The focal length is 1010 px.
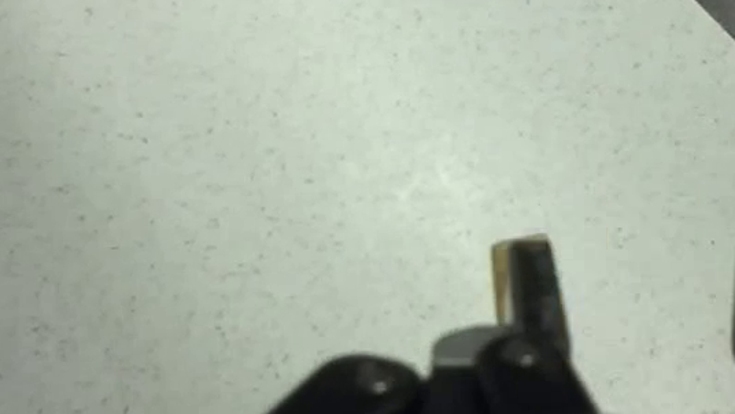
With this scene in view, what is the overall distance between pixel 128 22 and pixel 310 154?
9.9 cm

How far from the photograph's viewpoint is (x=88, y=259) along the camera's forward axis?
1.261ft

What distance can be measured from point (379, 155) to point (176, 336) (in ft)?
0.342

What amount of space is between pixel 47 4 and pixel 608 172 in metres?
0.244

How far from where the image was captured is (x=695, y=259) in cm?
38.3

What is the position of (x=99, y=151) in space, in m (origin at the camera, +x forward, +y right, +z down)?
(0.403, -0.104, -0.022)

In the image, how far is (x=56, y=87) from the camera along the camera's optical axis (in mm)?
416

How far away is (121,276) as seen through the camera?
38.2cm

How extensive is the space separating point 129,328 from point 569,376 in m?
0.275

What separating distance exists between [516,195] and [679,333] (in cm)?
8.2

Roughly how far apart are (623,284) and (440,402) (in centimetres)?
27.0

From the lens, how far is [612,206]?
39.3cm

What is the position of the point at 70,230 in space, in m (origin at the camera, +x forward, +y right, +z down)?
(0.389, -0.110, 0.009)

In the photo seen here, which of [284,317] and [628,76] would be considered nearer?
[284,317]

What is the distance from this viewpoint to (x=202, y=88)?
1.365 feet

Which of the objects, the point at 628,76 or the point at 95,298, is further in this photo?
the point at 628,76

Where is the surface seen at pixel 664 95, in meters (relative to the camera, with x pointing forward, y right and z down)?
(0.416, 0.126, -0.047)

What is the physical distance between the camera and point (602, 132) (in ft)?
1.337

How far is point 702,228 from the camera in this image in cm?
38.9

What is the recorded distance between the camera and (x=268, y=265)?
38.4 cm

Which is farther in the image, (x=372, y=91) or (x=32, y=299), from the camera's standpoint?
(x=372, y=91)
